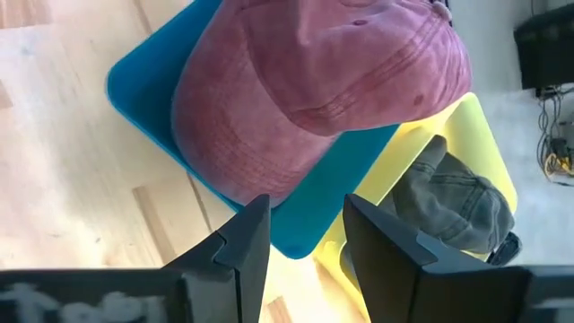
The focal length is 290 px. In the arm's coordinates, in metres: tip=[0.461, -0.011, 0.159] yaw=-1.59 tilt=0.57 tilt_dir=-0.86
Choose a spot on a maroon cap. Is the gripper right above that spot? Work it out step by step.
Maroon cap: pixel (327, 48)
Going straight down, the gripper lands at: (233, 188)
Gap right in the image ≈ 0.037 m
Gap up in the image ≈ 0.085 m
Image right, in the arm's axes = (cos(yaw), sin(yaw)) = (cos(-1.59), sin(-1.59)) = (-0.019, -1.000)
Image up, in the arm's axes = (-sin(yaw), cos(yaw)) = (1.000, -0.019)
Move = gap right × image right + gap up × image up = 0.037 × (-0.019, -1.000) + 0.085 × (1.000, -0.019) = (0.084, -0.039) m
New position = tip + move = (0.461, -0.011) + (0.084, -0.039) = (0.545, -0.050) m
Distance to move = √(0.084² + (-0.039)²) = 0.093 m
Lined up (within 0.02 m)? 0.093 ≥ 0.02, so no
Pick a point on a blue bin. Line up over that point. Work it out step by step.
Blue bin: pixel (300, 214)
Going straight down, the gripper lands at: (233, 188)
Gap right in the image ≈ 0.059 m
Gap up in the image ≈ -0.025 m
Image right, in the arm's axes = (cos(yaw), sin(yaw)) = (cos(-1.59), sin(-1.59)) = (-0.019, -1.000)
Image up, in the arm's axes = (-sin(yaw), cos(yaw)) = (1.000, -0.019)
Move = gap right × image right + gap up × image up = 0.059 × (-0.019, -1.000) + (-0.025) × (1.000, -0.019) = (-0.026, -0.059) m
New position = tip + move = (0.461, -0.011) + (-0.026, -0.059) = (0.435, -0.070) m
Distance to move = √((-0.026)² + (-0.059)²) = 0.064 m
Lined up to begin with (within 0.02 m)? 0.064 ≥ 0.02, so no
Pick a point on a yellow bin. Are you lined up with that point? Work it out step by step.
Yellow bin: pixel (459, 122)
Going straight down, the gripper lands at: (233, 188)
Gap right in the image ≈ 0.278 m
Gap up in the image ≈ 0.067 m
Image right, in the arm's axes = (cos(yaw), sin(yaw)) = (cos(-1.59), sin(-1.59)) = (-0.019, -1.000)
Image up, in the arm's axes = (-sin(yaw), cos(yaw)) = (1.000, -0.019)
Move = gap right × image right + gap up × image up = 0.278 × (-0.019, -1.000) + 0.067 × (1.000, -0.019) = (0.062, -0.279) m
New position = tip + move = (0.461, -0.011) + (0.062, -0.279) = (0.523, -0.290) m
Distance to move = √(0.062² + (-0.279)²) = 0.286 m
Lined up (within 0.02 m)? 0.286 ≥ 0.02, so no
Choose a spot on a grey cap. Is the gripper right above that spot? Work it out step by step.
Grey cap: pixel (445, 200)
Going straight down, the gripper lands at: (233, 188)
Gap right in the image ≈ 0.247 m
Gap up in the image ≈ -0.023 m
Image right, in the arm's axes = (cos(yaw), sin(yaw)) = (cos(-1.59), sin(-1.59)) = (-0.019, -1.000)
Image up, in the arm's axes = (-sin(yaw), cos(yaw)) = (1.000, -0.019)
Move = gap right × image right + gap up × image up = 0.247 × (-0.019, -1.000) + (-0.023) × (1.000, -0.019) = (-0.028, -0.247) m
New position = tip + move = (0.461, -0.011) + (-0.028, -0.247) = (0.433, -0.258) m
Distance to move = √((-0.028)² + (-0.247)²) = 0.249 m
Lined up (within 0.02 m)? 0.249 ≥ 0.02, so no
